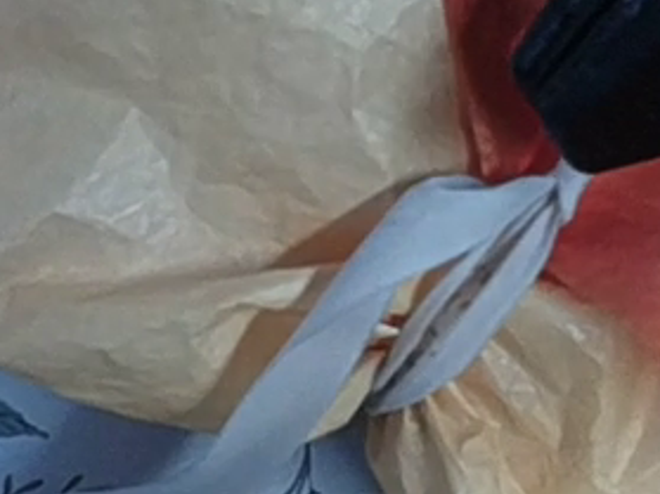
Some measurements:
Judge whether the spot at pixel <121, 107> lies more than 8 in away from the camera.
No.
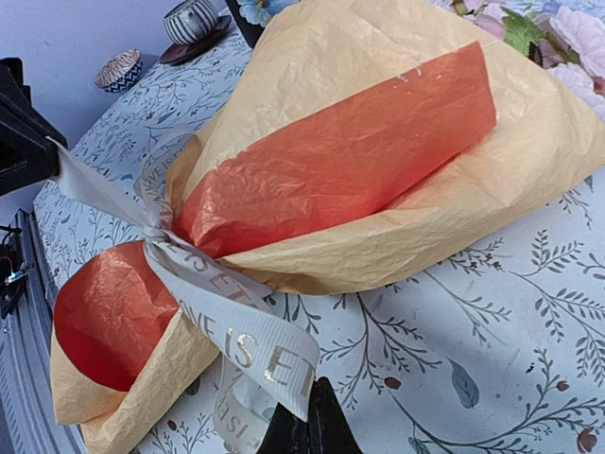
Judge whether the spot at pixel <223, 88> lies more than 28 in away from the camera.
No.
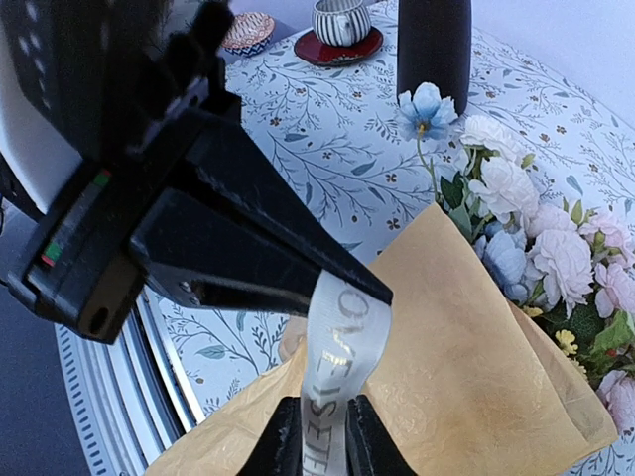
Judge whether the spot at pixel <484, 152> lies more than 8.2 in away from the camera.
Yes.
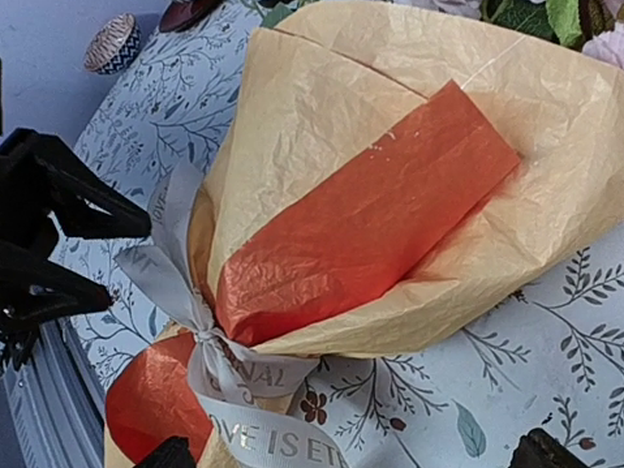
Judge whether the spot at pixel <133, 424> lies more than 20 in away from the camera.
No.
